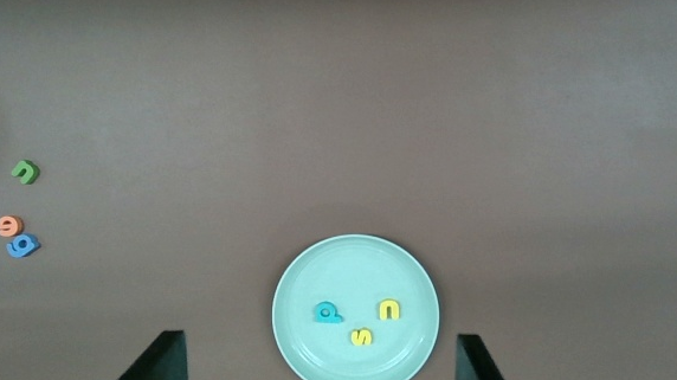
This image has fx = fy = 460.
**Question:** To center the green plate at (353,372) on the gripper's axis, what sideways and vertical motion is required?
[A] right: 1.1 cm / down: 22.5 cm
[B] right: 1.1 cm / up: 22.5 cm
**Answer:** A

